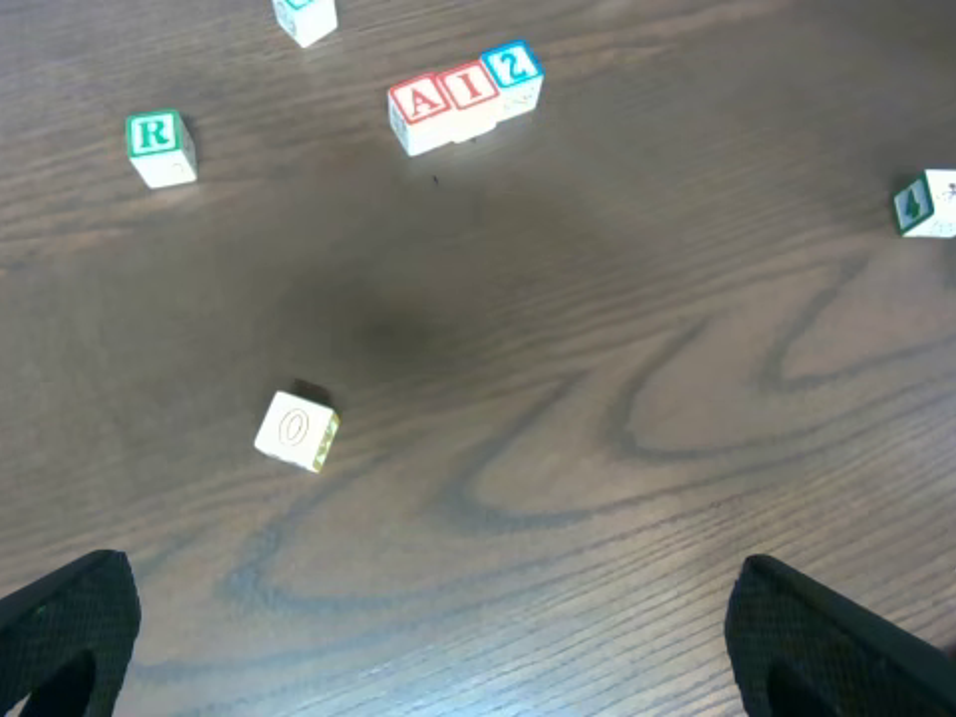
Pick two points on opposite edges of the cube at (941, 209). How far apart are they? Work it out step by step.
Actual size ≈ 4.0 cm
Edge pixels: (941, 170), (941, 238)
Apparent size = 238 - 170 = 68 px
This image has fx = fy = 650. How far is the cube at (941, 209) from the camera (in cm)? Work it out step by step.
Distance from the camera = focal length * actual size / apparent size = 650 * 4.0 / 68 = 38.2 cm
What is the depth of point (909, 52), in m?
0.43
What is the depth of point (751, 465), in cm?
34.6
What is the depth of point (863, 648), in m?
0.07
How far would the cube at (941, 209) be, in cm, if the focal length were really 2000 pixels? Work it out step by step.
Distance from the camera = focal length * actual size / apparent size = 2000 * 4.0 / 68 = 117.6 cm
